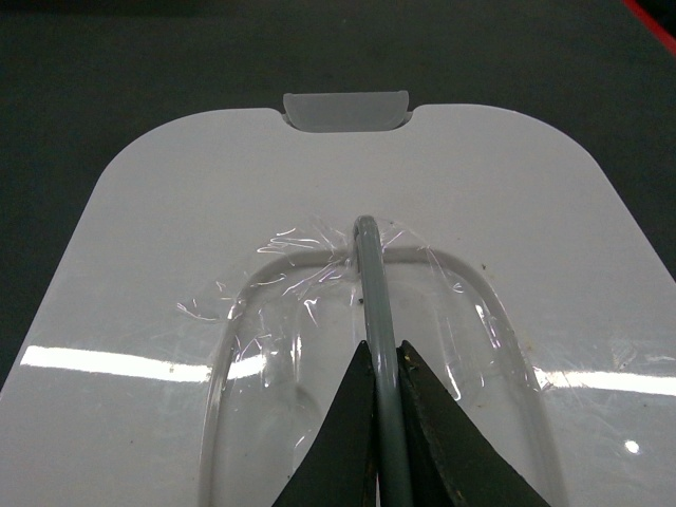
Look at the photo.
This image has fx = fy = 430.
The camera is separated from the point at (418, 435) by 7.1 cm.
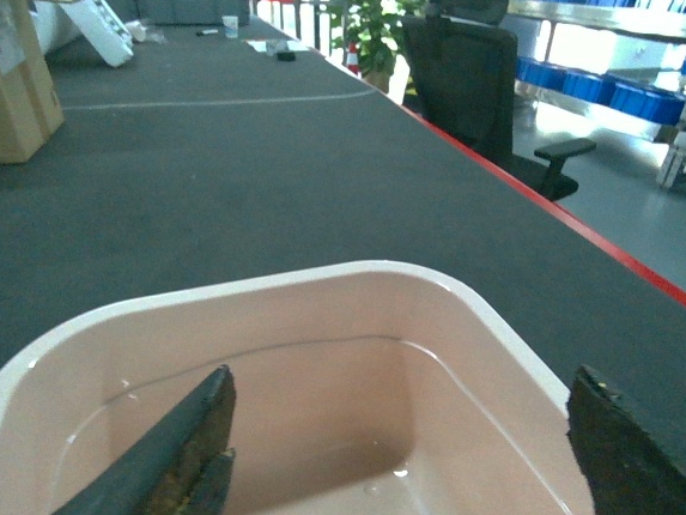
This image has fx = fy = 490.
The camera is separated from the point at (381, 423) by 32.6 cm.
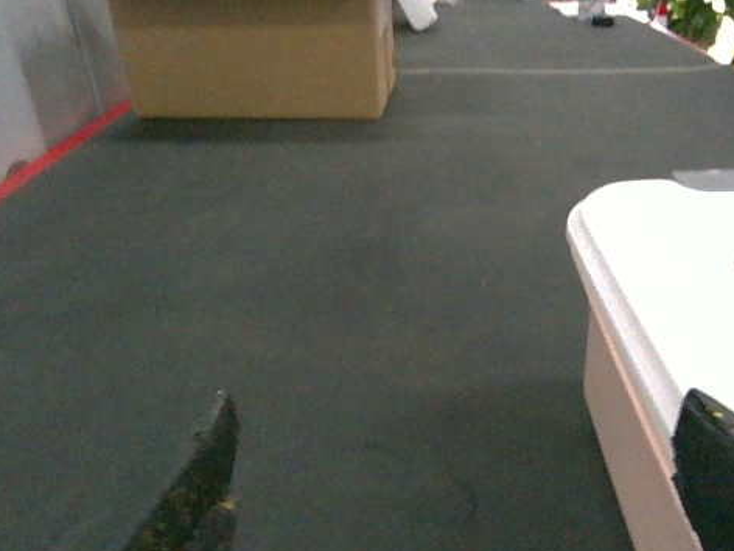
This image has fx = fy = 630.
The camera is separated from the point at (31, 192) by 91.4 cm.
